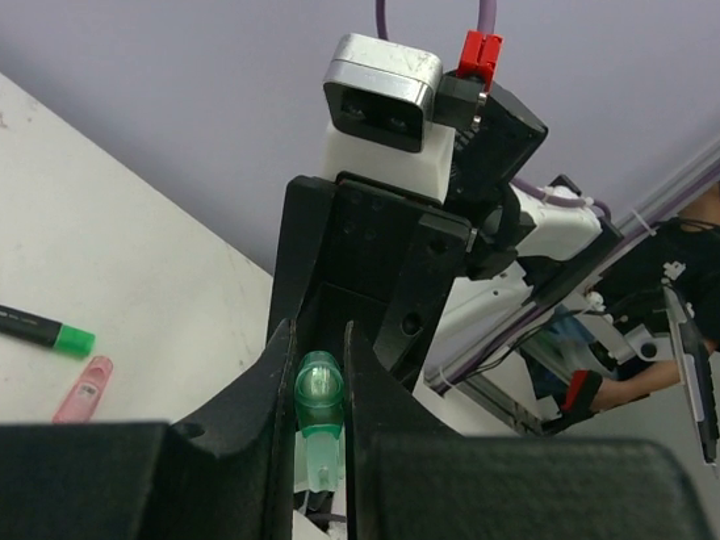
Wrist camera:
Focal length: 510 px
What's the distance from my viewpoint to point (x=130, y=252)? 0.622 m
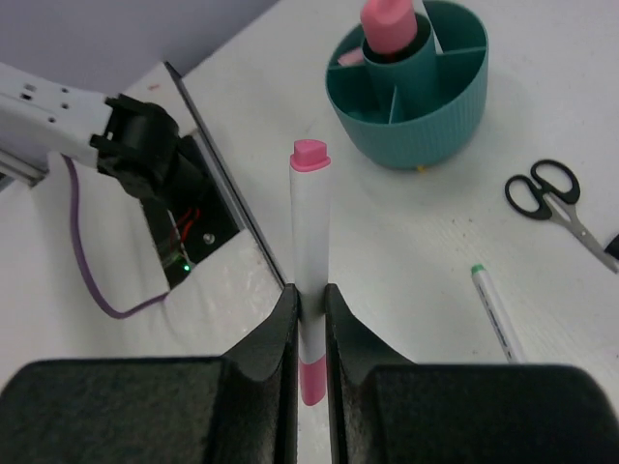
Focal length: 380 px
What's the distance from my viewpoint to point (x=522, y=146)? 0.372 m
